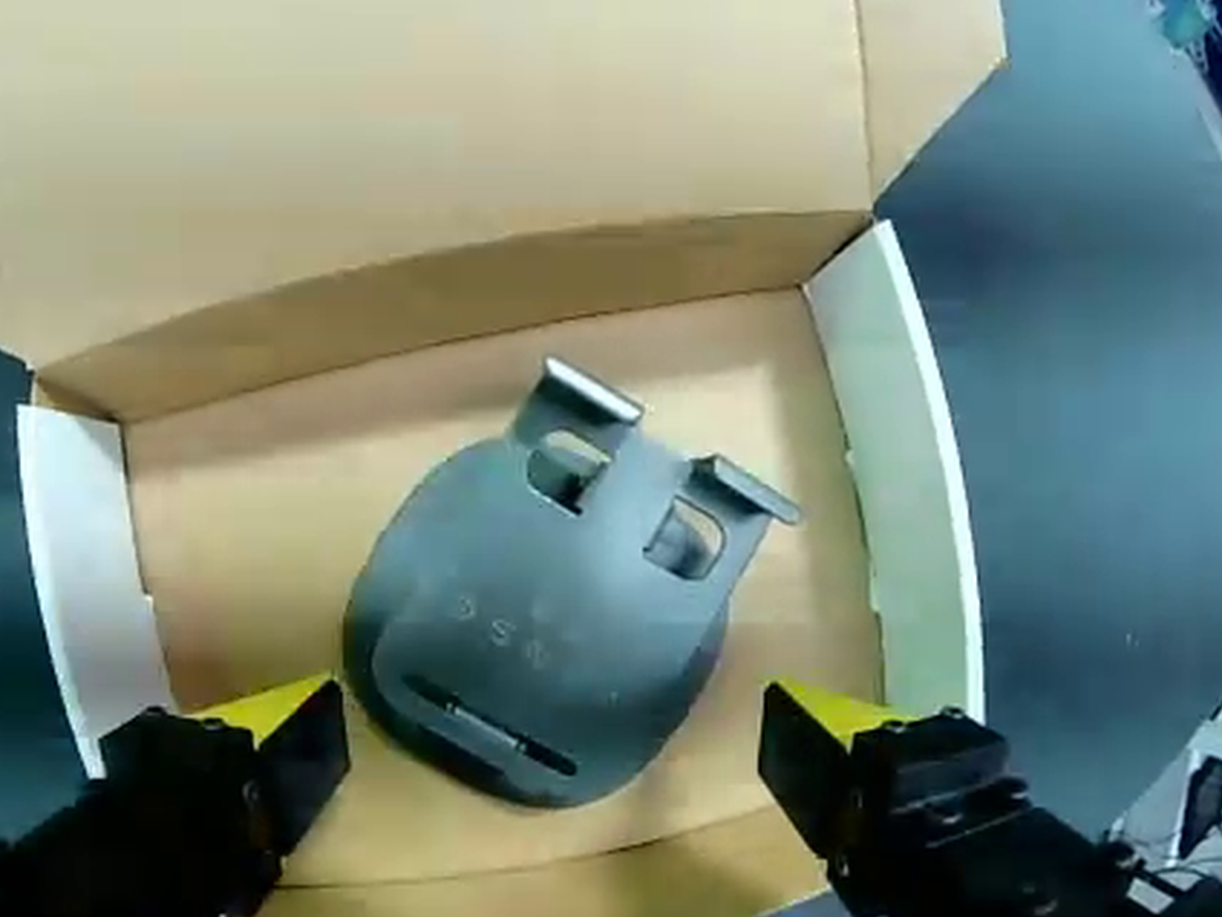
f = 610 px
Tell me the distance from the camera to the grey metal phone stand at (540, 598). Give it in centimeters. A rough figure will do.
12 cm

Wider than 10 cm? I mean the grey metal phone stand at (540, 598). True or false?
false

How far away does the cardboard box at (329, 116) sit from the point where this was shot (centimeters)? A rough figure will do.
8 cm

